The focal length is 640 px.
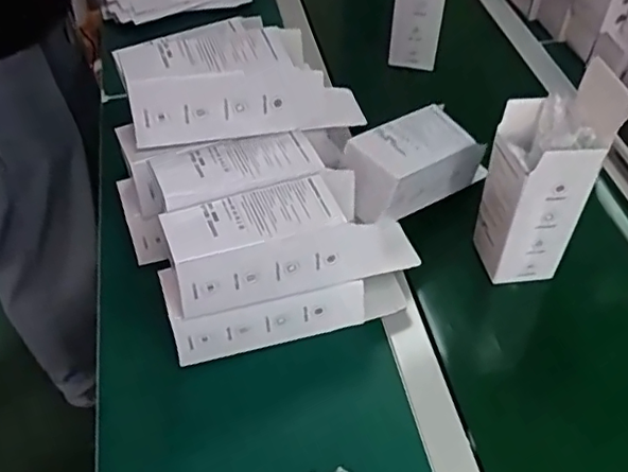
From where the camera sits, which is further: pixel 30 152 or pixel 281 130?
pixel 30 152

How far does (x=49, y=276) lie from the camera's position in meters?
1.132

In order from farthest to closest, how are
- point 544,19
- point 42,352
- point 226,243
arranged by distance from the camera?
point 42,352
point 544,19
point 226,243

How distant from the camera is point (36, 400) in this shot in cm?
160.9

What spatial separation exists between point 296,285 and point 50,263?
666mm

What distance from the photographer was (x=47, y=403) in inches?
63.33

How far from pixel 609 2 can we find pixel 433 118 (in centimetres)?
33.9

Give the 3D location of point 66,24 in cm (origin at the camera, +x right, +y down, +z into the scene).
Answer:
(-36.0, -30.7, 95.0)

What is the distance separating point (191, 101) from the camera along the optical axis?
62.2 cm

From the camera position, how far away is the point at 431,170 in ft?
2.176

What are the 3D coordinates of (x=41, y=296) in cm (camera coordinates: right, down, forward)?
(-49.2, 11.0, 116.6)

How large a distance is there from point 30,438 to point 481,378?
122.9 centimetres

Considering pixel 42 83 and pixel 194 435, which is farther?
pixel 42 83

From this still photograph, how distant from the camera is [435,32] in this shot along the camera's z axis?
0.922 metres

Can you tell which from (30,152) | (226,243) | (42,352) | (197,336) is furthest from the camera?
(42,352)

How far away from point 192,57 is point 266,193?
0.508 feet

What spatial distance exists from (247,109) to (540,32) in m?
0.688

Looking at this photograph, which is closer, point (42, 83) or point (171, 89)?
point (171, 89)

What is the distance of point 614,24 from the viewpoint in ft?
2.890

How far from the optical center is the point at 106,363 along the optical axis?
0.645m

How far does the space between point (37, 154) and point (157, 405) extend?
0.485 meters

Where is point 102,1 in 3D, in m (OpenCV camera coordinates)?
(-0.337, -0.373, 1.041)

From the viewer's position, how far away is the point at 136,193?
658 millimetres
